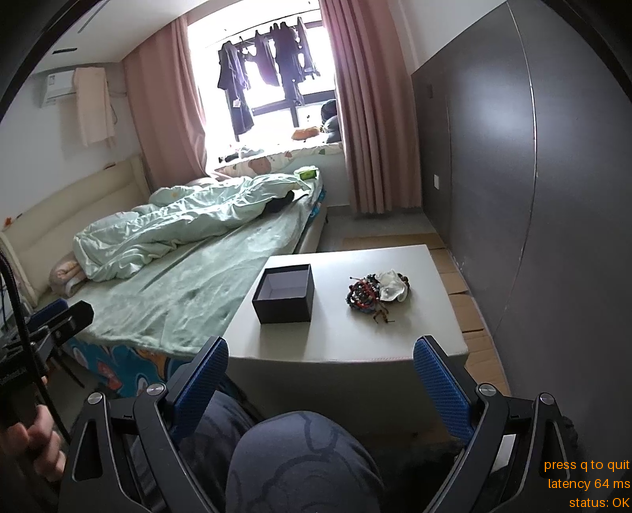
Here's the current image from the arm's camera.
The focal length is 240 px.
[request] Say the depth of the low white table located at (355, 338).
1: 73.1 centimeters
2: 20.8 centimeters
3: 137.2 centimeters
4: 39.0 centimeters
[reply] 4
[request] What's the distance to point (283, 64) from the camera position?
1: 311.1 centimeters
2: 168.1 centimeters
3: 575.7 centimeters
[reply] 2
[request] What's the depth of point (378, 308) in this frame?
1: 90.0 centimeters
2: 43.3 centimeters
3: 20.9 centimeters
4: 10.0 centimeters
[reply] 2
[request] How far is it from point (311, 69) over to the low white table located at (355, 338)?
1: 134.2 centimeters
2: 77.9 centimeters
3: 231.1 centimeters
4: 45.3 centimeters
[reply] 3
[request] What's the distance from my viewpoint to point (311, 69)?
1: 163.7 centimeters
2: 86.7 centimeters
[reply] 1
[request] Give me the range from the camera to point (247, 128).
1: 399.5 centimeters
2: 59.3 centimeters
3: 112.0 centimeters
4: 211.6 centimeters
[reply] 4
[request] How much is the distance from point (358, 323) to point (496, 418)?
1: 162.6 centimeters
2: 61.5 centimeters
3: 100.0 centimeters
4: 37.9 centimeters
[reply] 4
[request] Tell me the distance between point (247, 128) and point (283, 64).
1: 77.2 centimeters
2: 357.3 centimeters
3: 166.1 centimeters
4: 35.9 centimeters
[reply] 1
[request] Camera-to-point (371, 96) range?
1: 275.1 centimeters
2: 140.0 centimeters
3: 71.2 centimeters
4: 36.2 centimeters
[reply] 2
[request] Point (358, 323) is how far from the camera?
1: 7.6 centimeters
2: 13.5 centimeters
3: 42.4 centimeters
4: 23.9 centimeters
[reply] 3
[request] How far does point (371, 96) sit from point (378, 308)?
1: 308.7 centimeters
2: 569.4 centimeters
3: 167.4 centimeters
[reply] 3
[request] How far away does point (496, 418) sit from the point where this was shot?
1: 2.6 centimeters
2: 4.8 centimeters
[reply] 2
